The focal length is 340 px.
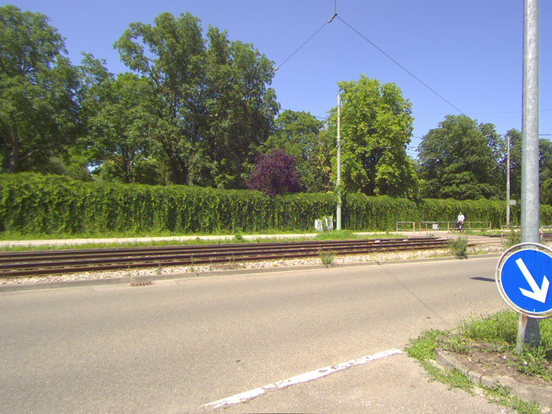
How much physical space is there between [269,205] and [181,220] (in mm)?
6224

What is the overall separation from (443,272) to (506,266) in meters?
5.69

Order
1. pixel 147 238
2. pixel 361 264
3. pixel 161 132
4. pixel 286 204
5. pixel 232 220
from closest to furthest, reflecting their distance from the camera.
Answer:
pixel 361 264 < pixel 147 238 < pixel 232 220 < pixel 286 204 < pixel 161 132

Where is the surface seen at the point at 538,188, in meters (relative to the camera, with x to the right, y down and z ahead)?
(37.51, -2.47, 47.92)

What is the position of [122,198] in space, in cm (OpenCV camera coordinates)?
(-854, -46, 1908)

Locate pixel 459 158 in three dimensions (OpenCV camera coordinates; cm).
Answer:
(2366, -601, 4352)

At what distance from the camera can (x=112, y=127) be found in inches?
942

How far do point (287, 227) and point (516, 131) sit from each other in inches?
1283

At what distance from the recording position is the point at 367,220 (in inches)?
1136

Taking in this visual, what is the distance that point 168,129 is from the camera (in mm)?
25969

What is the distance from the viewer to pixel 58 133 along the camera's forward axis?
27835mm

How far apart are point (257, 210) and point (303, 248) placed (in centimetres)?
957

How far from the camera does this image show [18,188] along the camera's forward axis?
16693mm

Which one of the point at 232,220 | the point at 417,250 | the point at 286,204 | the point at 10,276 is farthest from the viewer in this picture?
the point at 286,204

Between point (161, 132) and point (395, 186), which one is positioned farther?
point (395, 186)

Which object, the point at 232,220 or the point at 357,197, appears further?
the point at 357,197

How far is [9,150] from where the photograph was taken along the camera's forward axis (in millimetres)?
24349

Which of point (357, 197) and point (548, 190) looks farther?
point (548, 190)

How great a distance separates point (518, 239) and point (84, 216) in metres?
21.0

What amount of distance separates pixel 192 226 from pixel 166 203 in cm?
214

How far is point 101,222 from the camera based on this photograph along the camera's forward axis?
60.6 ft

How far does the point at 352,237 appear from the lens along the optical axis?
20506mm

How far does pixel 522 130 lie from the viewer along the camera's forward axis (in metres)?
39.8
